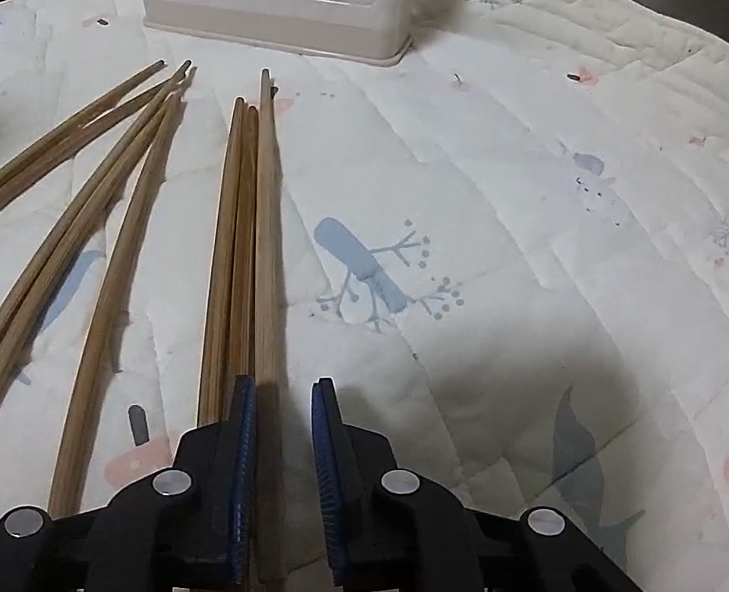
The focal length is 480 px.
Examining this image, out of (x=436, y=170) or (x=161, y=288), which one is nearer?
(x=161, y=288)

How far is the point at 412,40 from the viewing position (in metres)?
0.291

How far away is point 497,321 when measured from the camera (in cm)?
16.6

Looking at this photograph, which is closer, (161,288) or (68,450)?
(68,450)

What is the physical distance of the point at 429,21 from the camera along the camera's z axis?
1.011 feet

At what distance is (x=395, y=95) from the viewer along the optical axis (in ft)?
0.812

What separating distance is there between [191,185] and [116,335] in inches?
2.98

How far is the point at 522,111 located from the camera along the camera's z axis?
0.255 metres

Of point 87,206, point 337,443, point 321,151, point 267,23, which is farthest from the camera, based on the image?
point 267,23

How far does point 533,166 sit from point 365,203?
9.3 cm

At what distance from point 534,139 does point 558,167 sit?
0.023 metres

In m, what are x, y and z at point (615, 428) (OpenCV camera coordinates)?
(0.088, 0.045, 0.145)

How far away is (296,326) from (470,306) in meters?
0.062

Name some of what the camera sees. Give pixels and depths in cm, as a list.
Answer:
- quilted pale cloth [554, 178]: 22.1 cm

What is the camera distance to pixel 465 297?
0.560ft

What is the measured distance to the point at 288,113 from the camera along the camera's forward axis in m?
0.226

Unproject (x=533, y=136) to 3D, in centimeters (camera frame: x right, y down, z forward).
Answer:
(9.4, -8.4, 24.0)

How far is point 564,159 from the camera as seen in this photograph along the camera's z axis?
0.231 m
